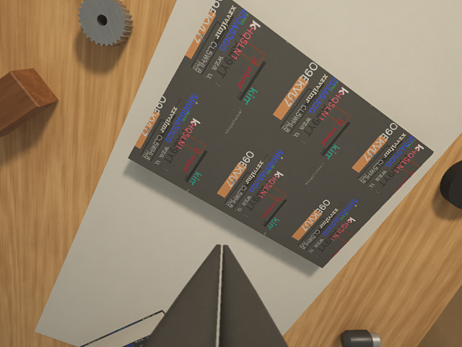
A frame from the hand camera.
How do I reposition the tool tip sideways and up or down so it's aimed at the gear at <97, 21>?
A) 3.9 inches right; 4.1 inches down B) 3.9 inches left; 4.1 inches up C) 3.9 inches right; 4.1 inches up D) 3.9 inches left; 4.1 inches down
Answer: B
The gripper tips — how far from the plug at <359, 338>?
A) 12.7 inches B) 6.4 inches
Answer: A
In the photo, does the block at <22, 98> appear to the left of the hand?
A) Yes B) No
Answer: A
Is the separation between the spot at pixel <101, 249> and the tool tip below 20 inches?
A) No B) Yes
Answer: B
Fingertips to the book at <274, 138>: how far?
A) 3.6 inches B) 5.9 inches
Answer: B
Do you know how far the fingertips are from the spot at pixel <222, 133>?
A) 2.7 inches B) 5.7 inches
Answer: B
